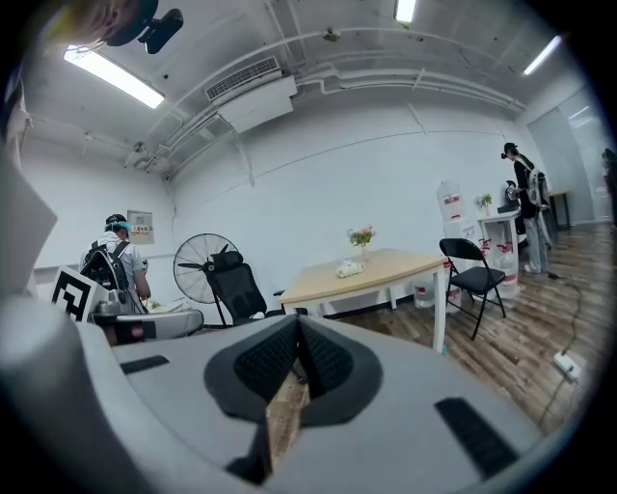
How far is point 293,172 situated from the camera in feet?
5.763

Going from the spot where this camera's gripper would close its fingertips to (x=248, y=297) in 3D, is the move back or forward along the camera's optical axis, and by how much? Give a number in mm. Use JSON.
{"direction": "forward", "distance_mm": 1163}

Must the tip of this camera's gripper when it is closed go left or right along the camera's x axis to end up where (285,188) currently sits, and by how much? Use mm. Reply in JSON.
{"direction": "left", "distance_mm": 213}

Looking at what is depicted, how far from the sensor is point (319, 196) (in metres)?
1.704

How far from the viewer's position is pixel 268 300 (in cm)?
190.4

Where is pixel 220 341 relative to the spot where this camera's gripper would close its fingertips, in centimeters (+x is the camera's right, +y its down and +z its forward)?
(-4.1, 0.2, -3.7)

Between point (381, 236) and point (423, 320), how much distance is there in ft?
3.300

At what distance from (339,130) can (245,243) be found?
200.6 centimetres

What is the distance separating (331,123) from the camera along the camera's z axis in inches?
64.35

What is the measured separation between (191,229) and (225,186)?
964 mm

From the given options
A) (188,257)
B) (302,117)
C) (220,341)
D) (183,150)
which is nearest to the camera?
(220,341)

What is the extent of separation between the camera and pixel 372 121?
152.0 centimetres

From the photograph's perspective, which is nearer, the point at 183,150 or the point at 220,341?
the point at 220,341

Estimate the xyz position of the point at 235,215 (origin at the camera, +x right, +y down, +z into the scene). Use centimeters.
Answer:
(-95.5, -43.1, 193.7)

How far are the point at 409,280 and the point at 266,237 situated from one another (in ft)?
5.287

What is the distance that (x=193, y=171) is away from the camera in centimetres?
208.0

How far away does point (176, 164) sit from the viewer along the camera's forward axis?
2026 millimetres

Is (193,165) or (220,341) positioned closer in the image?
(220,341)

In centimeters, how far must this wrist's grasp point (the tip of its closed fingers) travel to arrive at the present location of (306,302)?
70.6

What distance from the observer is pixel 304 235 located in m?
1.761

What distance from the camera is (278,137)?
1.782 metres

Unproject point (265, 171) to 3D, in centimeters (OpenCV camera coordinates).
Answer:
(-51.1, -102.2, 182.9)

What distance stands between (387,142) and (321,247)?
1.635 metres

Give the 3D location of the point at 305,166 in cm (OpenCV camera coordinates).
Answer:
(2.7, -101.9, 172.5)

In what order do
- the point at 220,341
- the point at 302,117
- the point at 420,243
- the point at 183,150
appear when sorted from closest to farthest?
the point at 220,341 → the point at 420,243 → the point at 302,117 → the point at 183,150

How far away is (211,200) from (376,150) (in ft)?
8.064

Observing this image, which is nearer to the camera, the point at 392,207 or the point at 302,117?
the point at 392,207
